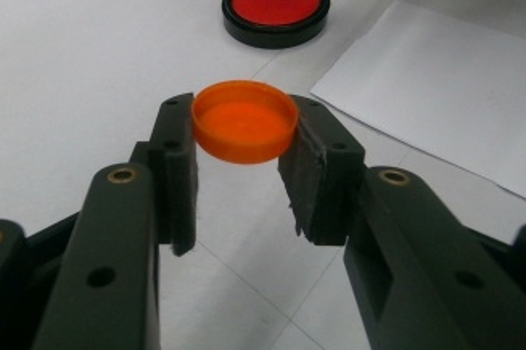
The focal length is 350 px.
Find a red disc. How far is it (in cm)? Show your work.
Location: (275, 0)
Edges: (232, 0), (319, 0)
Span in pixels = 319 - 232 = 87 px
Real span: about 5.5 cm
Distance from the camera = focal length * real span / span in pixels = 350 * 5.5 / 87 = 22.1 cm
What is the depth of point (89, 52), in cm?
22.9
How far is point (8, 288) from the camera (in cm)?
5.7
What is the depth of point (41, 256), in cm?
7.1
